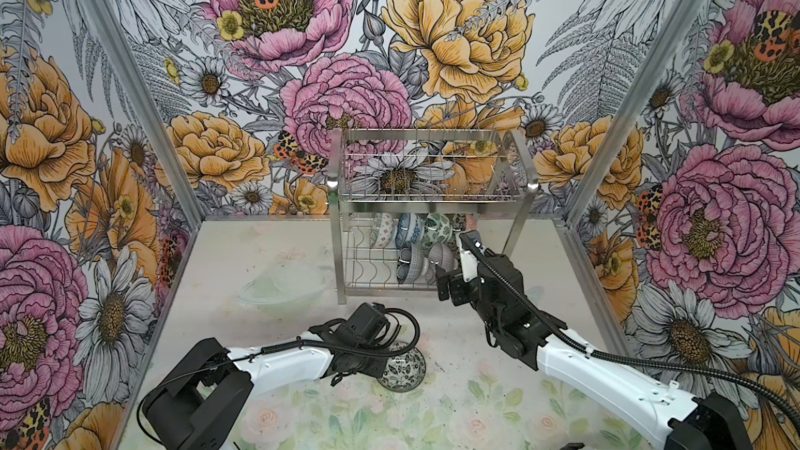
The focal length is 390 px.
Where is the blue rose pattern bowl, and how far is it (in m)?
(402, 222), 1.144 m
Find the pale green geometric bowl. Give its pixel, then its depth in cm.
(383, 221), 104.0 cm
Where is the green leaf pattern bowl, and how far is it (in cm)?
(439, 228), 104.3 cm
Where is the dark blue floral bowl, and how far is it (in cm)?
(403, 254), 106.1 cm
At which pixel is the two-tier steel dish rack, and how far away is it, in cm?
(403, 197), 122.1 cm
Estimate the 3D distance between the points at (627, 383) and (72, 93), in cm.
102.2
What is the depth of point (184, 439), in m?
0.44
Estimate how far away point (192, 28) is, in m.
0.84
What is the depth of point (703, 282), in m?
0.80
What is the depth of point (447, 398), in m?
0.88
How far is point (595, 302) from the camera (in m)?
1.07
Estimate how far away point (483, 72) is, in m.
0.93
